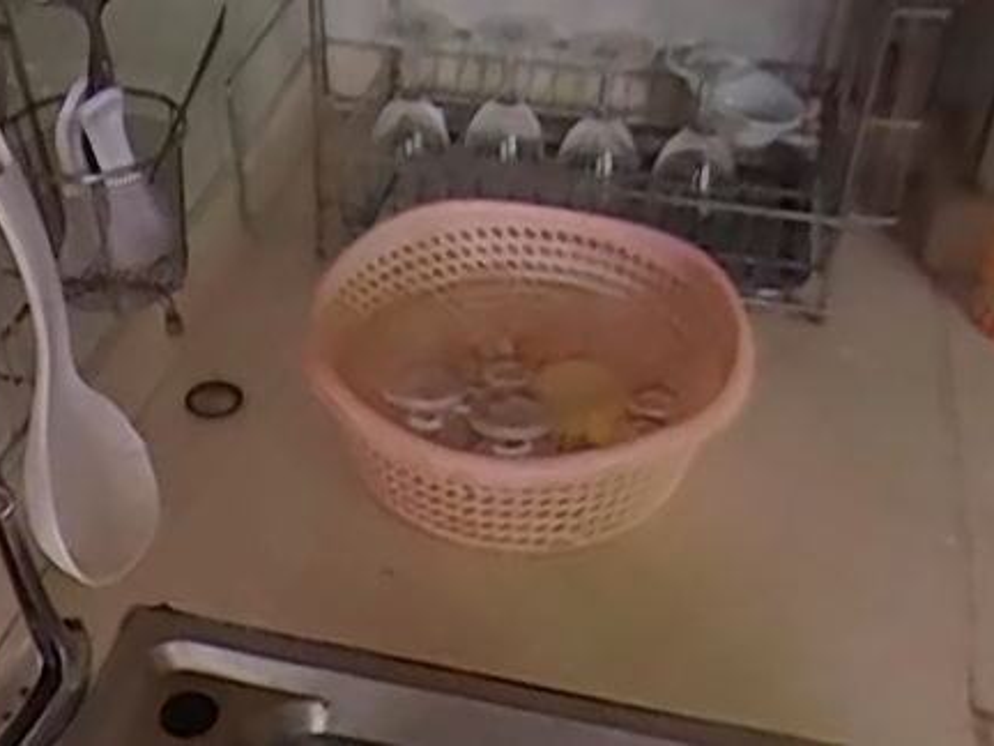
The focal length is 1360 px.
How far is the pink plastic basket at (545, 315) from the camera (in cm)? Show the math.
Edge pixels: (303, 368), (753, 368)
Real span ≈ 28.9 cm
Apparent span = 753 − 303 = 450 px
Depth = focal length × real span ÷ apparent span = 1360 × 28.9 ÷ 450 = 87.3 cm
